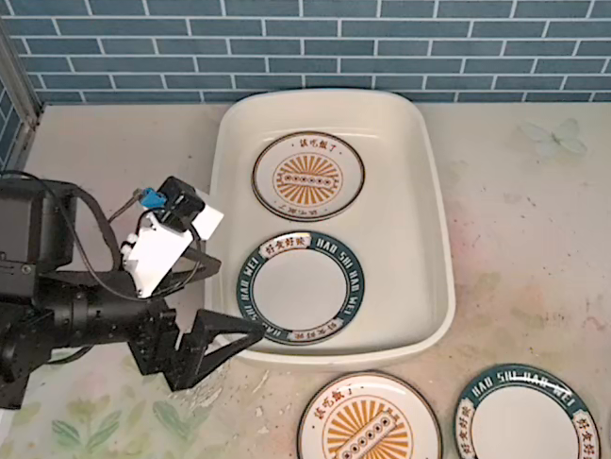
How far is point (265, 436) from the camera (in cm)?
87.0
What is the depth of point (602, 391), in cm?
91.0
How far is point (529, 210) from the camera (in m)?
1.10
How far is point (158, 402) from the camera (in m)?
0.90
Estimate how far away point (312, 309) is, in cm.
95.8
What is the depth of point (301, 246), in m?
1.03
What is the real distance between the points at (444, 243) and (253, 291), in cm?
27.5
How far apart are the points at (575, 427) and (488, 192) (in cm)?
38.4
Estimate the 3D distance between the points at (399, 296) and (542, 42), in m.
0.51
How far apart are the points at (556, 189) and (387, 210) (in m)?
0.29
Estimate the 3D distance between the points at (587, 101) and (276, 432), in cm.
81.1
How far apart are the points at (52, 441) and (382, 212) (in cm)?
55.2
